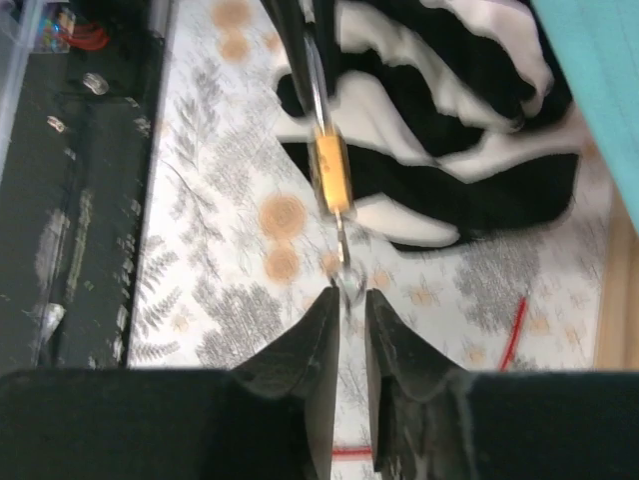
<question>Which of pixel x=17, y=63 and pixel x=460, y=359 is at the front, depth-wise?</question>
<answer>Pixel x=460, y=359.</answer>
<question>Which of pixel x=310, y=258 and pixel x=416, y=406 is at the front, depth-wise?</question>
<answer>Pixel x=416, y=406.</answer>
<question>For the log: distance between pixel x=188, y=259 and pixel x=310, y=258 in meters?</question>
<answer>0.099 metres.</answer>
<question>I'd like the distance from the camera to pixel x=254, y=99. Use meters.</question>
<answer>0.398 metres.</answer>
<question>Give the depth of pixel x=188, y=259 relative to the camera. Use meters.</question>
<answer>0.361 metres.</answer>
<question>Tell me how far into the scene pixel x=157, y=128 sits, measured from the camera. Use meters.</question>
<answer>0.395 metres.</answer>
